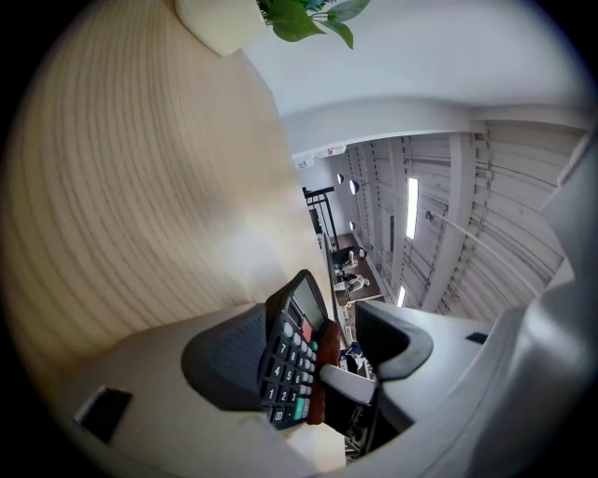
1. What's the straight distance from point (237, 213) over to point (333, 285) (cm)?
About 113.1 cm
2. What depth would a depth sensor at the camera report for point (308, 260) (cm)?
About 39.9 cm
3. Which sits further from the lens, point (333, 285) or point (246, 275)?
Point (333, 285)
